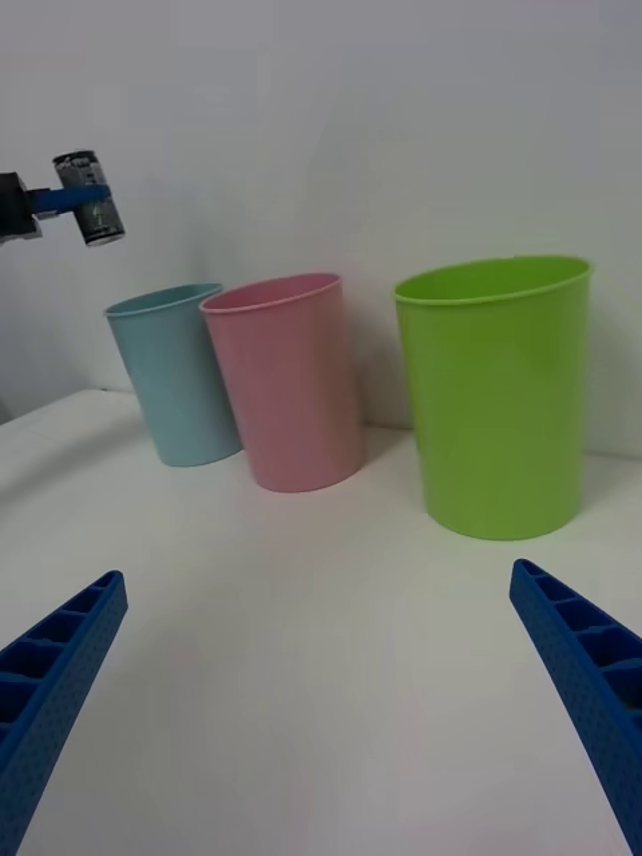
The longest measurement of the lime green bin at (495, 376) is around 0.254m.
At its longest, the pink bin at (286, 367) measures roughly 0.258m.
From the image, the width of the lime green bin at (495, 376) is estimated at 0.133m.
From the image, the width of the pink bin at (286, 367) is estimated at 0.138m.
